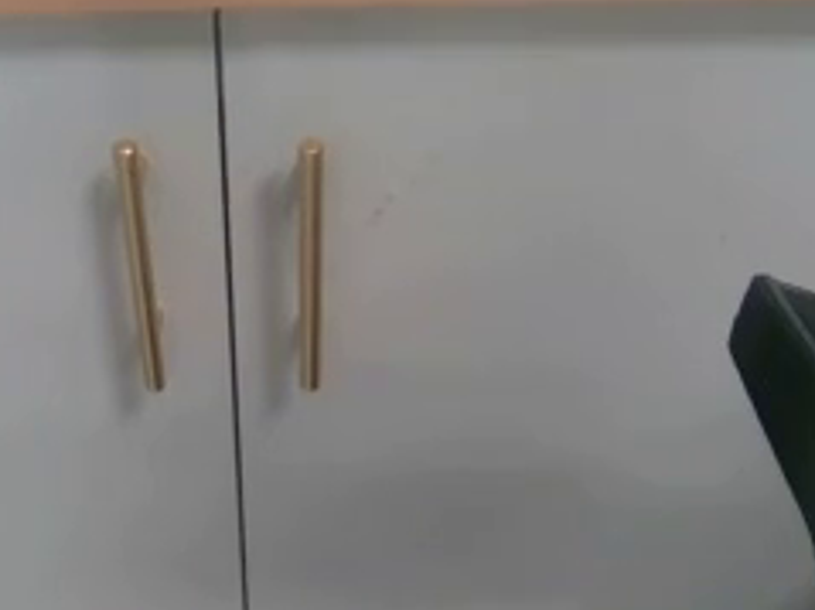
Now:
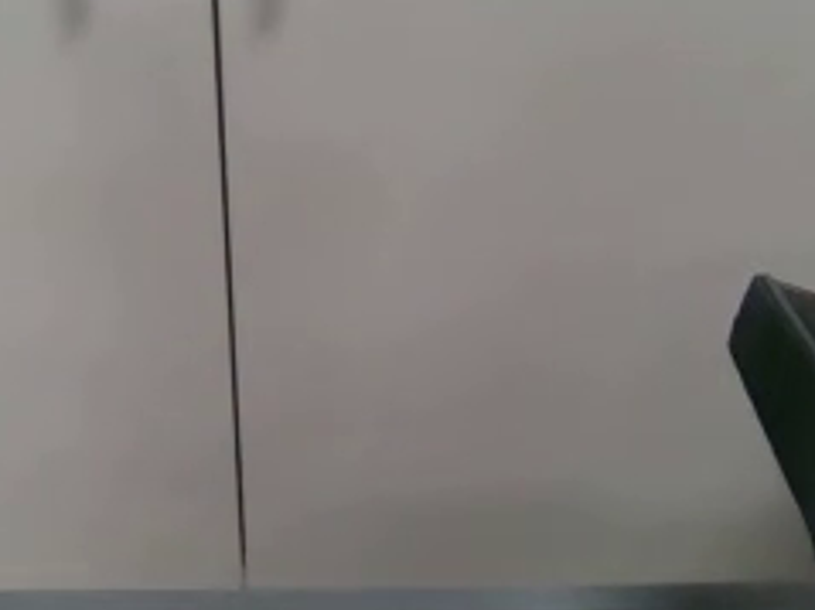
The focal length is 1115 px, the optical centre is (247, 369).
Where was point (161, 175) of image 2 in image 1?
[192, 502]
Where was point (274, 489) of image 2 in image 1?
out of view
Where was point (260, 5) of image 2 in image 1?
[269, 407]
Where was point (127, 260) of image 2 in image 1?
[164, 550]
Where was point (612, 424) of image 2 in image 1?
out of view
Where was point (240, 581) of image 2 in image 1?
out of view
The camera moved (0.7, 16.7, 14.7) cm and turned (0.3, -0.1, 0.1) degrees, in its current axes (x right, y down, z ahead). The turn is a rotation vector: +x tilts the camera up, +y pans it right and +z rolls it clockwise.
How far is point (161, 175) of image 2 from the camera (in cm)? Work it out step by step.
In image 1: (192, 502)
Lens distortion: small
With the camera's turn undone = (192, 502) rotated by (-0.3, 0.1, -0.1) degrees = (194, 508)
Disparity in y = 508 - 175 = 333 px
Pixels from centre = 508 - 369 = 139 px
Depth = (focal length · move down - pixels from centre · move ahead) / disparity = (1115 · 16.7 - 139 · 14.7) / 333 = (18620.5 - 2043.3) / 333 = 16577.2 / 333 = 49.8 cm
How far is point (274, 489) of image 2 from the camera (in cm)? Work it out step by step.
In image 1: out of view, so can't triangulate
Depth ≈ 65.7 cm
